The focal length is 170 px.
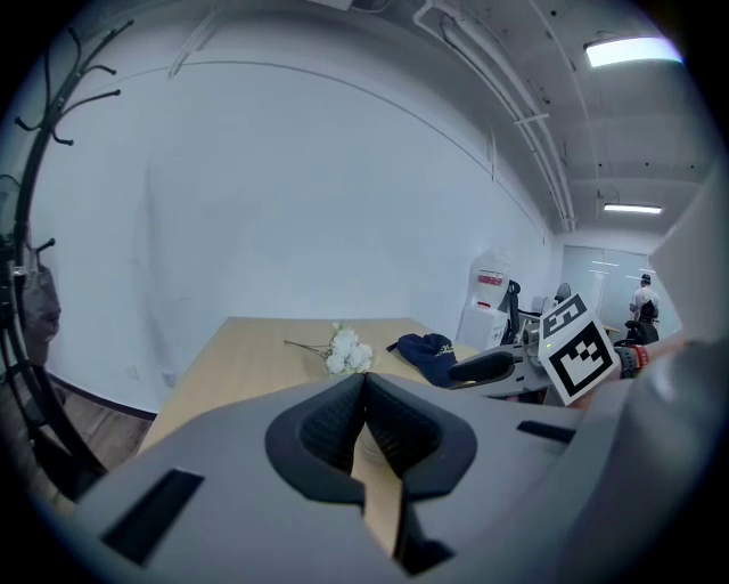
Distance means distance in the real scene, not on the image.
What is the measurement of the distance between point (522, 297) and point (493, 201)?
180.7 centimetres

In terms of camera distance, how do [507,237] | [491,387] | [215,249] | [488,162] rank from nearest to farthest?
[491,387]
[215,249]
[488,162]
[507,237]

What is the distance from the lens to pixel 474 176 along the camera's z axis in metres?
1.321

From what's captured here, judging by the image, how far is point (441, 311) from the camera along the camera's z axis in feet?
4.407

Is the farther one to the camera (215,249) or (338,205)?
(338,205)

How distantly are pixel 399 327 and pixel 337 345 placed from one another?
59.3 cm

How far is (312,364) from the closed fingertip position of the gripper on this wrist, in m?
0.441

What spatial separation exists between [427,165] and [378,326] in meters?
1.191

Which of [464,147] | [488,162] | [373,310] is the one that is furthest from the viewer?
[488,162]

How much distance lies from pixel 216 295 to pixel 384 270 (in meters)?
0.915

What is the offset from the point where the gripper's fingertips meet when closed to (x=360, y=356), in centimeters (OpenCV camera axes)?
(-2.3, 12.8, 34.3)

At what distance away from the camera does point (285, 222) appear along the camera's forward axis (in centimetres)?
76.0

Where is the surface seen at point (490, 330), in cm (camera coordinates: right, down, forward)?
(105.4, 33.8, 125.6)

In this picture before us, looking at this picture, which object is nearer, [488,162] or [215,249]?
[215,249]

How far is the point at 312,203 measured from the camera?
79.9 cm

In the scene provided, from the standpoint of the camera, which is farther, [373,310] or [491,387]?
[373,310]

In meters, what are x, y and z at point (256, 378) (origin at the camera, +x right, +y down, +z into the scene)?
(-0.279, 0.225, 0.370)

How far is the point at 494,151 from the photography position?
4.746 ft

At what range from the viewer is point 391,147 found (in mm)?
927

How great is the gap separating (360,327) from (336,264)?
0.358m

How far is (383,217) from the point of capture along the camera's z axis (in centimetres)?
98.1

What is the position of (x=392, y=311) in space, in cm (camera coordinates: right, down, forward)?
(17.3, 14.2, 111.3)

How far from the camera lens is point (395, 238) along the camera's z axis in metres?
1.042

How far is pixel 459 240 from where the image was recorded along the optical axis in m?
1.314

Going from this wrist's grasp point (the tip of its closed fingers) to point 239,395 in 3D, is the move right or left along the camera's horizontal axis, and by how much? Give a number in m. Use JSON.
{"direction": "left", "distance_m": 0.289}

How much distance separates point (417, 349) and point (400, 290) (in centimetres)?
58.9

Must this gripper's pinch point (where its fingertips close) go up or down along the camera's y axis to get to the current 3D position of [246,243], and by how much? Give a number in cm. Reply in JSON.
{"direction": "up", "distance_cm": 27.3}
